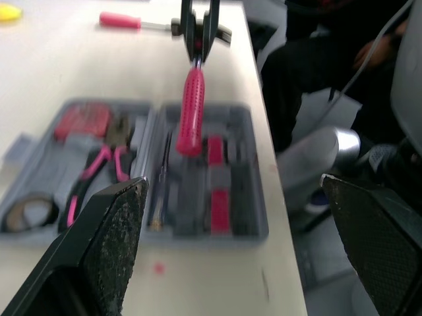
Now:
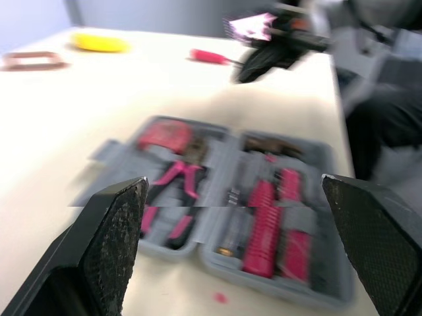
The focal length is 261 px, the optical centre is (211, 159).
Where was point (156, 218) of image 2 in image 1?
hidden
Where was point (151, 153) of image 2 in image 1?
[73, 141]
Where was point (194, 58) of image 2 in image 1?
[104, 24]
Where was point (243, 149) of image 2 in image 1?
[168, 123]
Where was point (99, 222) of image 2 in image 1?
on the gripper
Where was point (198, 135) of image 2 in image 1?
[120, 115]
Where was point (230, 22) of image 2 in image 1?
out of view
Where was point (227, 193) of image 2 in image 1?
[157, 171]
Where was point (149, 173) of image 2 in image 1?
[74, 164]
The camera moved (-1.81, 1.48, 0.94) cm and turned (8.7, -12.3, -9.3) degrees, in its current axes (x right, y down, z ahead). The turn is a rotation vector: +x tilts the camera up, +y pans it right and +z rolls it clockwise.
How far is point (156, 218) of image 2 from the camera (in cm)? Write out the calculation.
In image 1: hidden, so can't triangulate
Depth by eye ≈ 23.7 cm
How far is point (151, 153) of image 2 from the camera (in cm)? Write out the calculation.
In image 1: (73, 141)
Lens distortion: small
Without the rotation = (73, 141) rotated by (-8.7, 12.3, 9.3) degrees = (140, 165)
Shift in y = 165 - 153 = 12 px
Pixels from centre = 165 - 159 = 6 px
Depth = (focal length * move down - pixels from centre * move ahead) / shift = (261 * 1.48 - 6 * 0.94) / 12 = (386.28 - 5.64) / 12 = 380.64 / 12 = 31.7 cm
